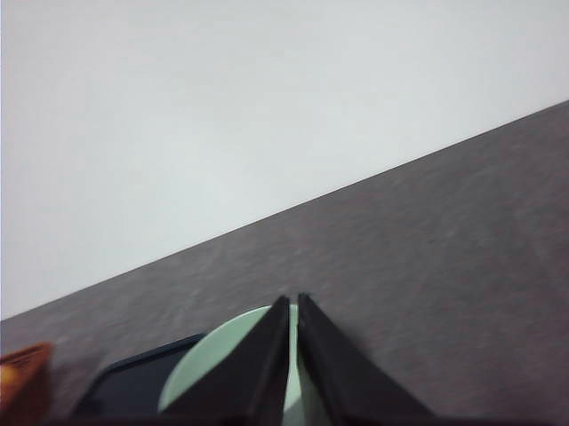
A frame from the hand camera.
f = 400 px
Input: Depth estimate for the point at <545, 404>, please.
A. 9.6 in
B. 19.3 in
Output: A
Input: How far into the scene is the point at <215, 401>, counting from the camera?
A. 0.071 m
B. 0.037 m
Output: A
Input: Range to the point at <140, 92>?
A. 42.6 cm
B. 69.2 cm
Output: B
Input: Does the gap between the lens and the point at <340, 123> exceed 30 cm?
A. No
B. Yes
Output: B
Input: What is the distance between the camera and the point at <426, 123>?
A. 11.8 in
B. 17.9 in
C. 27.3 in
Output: C
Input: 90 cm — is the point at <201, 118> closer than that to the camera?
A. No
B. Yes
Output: B
